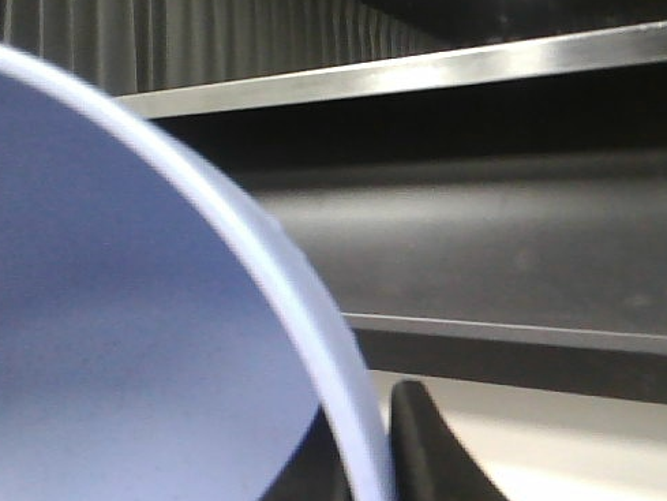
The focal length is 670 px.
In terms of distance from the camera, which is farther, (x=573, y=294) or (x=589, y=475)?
(x=589, y=475)

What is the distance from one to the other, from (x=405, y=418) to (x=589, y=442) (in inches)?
10.04

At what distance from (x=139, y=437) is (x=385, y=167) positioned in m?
0.21

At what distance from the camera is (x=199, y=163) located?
0.11 metres

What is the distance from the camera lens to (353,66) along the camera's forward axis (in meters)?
0.28

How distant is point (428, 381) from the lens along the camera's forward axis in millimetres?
368

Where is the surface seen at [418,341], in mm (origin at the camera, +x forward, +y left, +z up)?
(297, -38, -41)

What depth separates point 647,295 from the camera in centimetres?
26.5

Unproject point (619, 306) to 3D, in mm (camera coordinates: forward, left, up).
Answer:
(267, -117, -23)

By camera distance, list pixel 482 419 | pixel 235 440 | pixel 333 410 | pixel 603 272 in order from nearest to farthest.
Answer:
pixel 333 410 < pixel 235 440 < pixel 603 272 < pixel 482 419

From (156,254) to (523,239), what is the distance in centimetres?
20.1

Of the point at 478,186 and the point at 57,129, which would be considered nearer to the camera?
the point at 57,129

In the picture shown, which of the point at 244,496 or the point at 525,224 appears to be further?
the point at 525,224

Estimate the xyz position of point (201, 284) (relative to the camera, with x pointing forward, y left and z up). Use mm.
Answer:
(145, 28, -7)

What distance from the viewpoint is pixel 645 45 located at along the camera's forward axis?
0.729ft

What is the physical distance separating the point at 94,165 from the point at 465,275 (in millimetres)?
208

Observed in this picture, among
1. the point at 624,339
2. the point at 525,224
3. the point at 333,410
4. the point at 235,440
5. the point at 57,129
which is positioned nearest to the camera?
the point at 333,410

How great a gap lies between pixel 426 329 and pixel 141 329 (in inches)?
6.53

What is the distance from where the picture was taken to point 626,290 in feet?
0.88

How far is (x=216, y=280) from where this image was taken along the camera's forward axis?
0.469ft

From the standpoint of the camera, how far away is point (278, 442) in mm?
147

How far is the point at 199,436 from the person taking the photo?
15.3cm

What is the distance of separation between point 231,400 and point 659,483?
238mm
